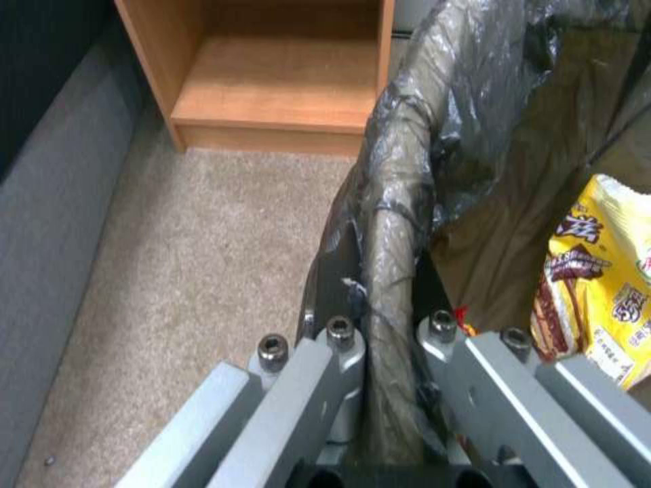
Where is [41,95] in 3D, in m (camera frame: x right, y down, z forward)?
(-0.376, -0.154, 0.436)

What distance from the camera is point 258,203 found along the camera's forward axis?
0.61 m

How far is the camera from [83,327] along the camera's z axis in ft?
1.71

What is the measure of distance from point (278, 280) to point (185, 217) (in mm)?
206

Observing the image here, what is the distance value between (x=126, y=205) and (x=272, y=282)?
1.042 feet

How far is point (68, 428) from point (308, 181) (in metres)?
0.46

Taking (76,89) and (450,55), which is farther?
(76,89)

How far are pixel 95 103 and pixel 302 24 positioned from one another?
0.42 meters

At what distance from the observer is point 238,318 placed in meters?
0.52

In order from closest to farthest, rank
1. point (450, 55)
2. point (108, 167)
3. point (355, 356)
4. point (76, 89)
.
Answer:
point (355, 356)
point (450, 55)
point (76, 89)
point (108, 167)

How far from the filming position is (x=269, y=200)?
0.61m

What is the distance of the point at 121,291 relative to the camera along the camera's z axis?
21.48 inches

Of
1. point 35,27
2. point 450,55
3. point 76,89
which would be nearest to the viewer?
point 450,55

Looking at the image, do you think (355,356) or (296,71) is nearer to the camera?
(355,356)

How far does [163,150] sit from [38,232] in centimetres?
27.4

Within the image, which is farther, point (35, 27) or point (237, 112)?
point (237, 112)

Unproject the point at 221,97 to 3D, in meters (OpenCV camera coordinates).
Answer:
(-0.198, -0.219, 0.636)

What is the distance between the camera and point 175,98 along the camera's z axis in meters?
0.63

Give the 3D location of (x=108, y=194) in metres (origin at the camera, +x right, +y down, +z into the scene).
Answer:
(-0.398, -0.075, 0.606)

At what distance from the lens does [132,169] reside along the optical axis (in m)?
0.66

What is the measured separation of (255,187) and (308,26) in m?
0.31

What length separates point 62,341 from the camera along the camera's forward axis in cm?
49.9

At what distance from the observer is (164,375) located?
1.595 ft
